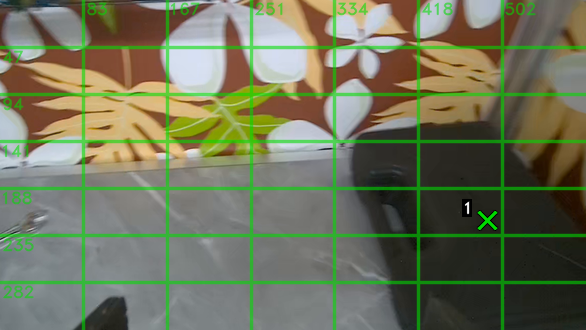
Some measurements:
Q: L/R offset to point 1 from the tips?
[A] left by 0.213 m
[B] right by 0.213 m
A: B
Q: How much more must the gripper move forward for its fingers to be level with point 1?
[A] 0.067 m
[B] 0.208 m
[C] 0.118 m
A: B
